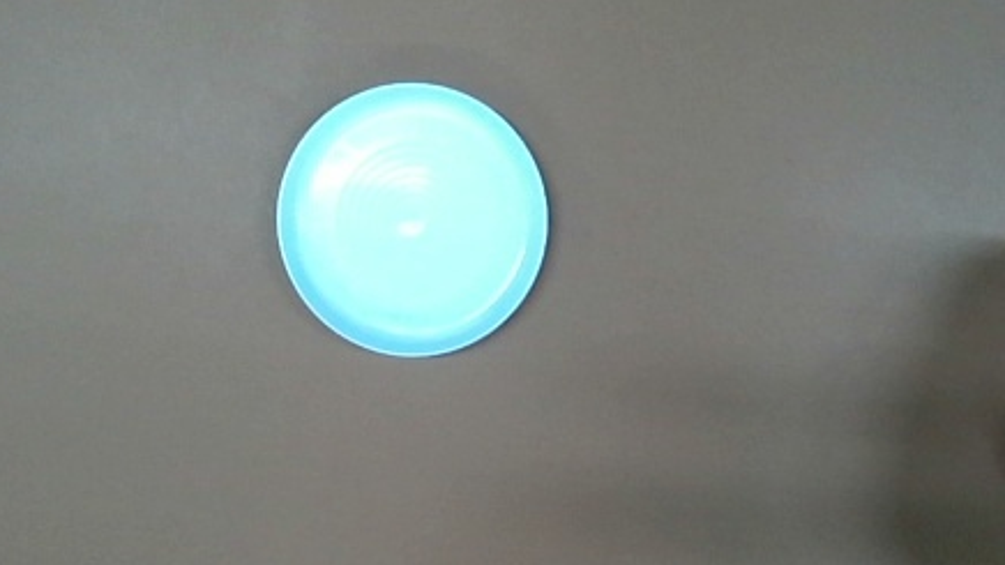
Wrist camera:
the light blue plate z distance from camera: 24.4 inches
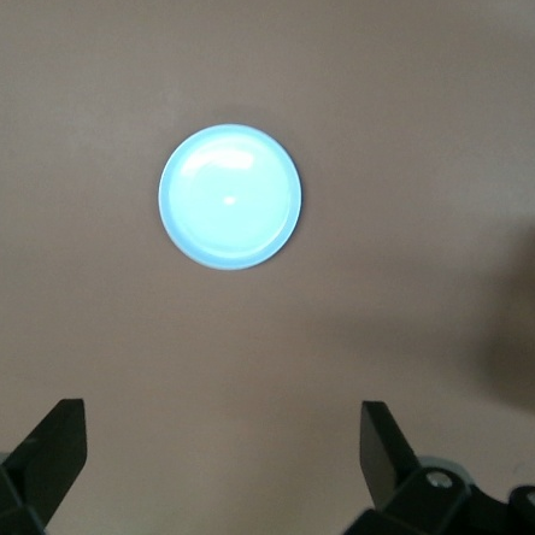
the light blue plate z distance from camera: 24.1 inches
